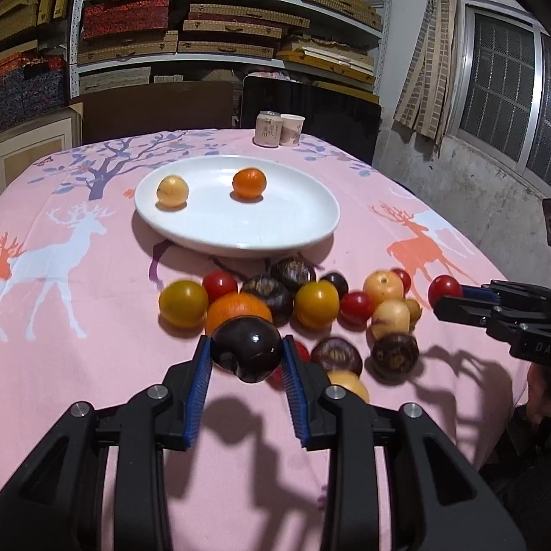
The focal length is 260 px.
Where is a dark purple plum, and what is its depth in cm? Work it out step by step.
Location: (247, 354)
Edge pixels: (217, 327), (278, 366)
Size in the image = √((278 − 217)² + (366 − 327)²) = 72 px
Real size ≈ 3.2 cm
Distance = focal length × real size / size in the image = 260 × 3.2 / 72 = 11.6 cm
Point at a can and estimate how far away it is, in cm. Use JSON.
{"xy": [268, 128], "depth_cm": 56.5}
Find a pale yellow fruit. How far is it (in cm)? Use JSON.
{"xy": [172, 192], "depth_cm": 29.2}
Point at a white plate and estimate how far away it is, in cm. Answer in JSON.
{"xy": [292, 229], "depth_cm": 30.8}
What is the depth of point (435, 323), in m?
0.225
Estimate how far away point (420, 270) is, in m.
0.290
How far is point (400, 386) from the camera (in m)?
0.172
